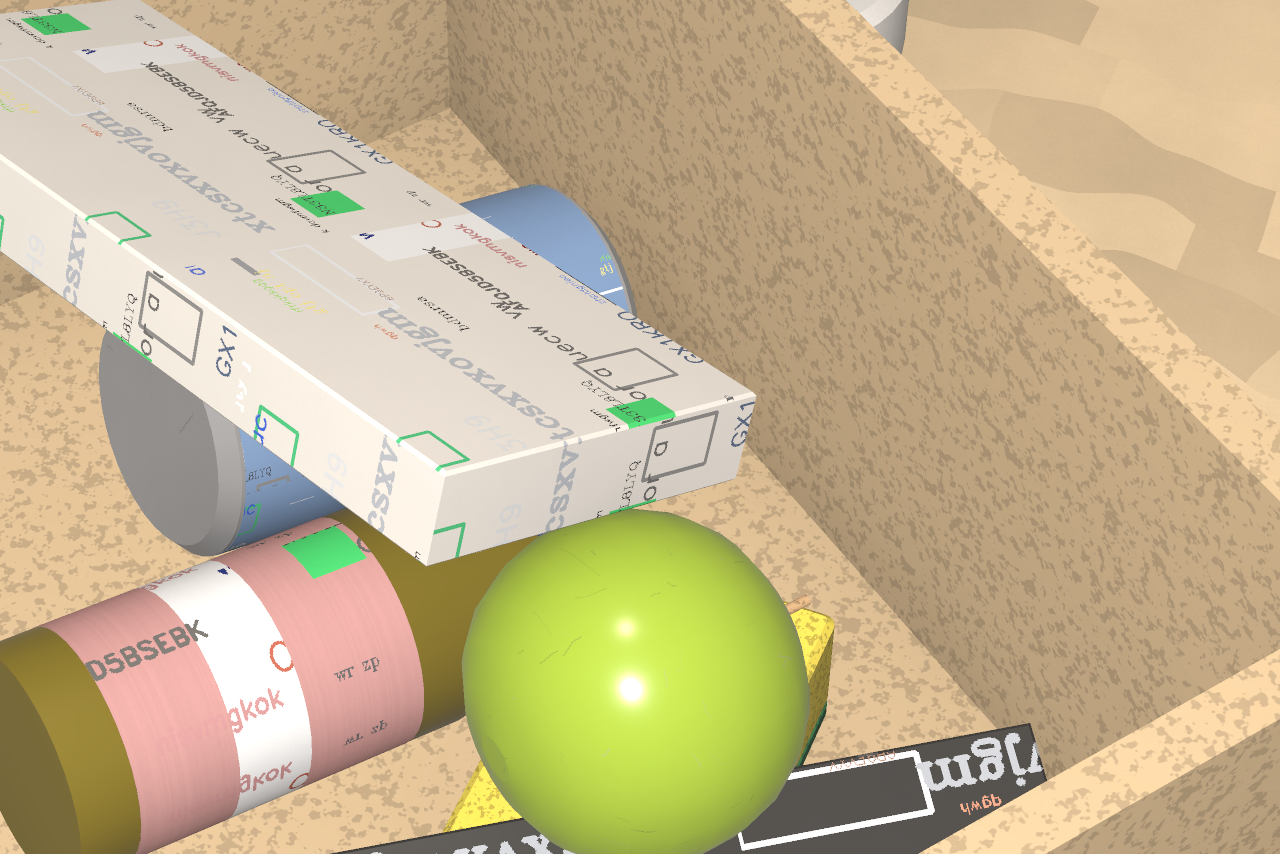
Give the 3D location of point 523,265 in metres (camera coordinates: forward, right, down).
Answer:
(0.782, -0.027, -0.037)

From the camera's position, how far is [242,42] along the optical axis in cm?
95.5

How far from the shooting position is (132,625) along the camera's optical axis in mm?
772

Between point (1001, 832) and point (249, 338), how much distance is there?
0.630 feet

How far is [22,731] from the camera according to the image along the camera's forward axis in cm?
76.5

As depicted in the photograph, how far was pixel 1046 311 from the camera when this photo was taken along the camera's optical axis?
0.765 metres

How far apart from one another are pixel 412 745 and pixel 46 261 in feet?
0.574

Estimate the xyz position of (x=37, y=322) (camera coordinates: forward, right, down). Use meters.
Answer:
(0.966, -0.171, -0.030)

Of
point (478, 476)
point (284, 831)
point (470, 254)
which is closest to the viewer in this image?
point (478, 476)

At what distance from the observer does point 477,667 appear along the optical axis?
723 millimetres

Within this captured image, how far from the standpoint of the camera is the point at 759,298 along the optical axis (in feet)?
2.928

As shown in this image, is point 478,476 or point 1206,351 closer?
point 478,476

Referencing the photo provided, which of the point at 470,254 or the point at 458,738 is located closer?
the point at 470,254

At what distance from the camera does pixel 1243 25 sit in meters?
1.058

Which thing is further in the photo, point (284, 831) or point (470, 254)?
point (284, 831)

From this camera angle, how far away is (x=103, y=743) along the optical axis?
0.755 m

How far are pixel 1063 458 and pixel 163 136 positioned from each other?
0.225 meters

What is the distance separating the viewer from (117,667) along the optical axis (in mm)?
763

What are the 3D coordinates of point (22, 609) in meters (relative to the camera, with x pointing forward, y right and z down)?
(0.899, -0.163, 0.048)

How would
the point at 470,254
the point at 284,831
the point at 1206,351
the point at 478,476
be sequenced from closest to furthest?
the point at 478,476 < the point at 470,254 < the point at 284,831 < the point at 1206,351

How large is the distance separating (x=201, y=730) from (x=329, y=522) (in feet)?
0.219

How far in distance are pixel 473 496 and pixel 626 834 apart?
80 millimetres

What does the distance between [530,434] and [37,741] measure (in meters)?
0.140
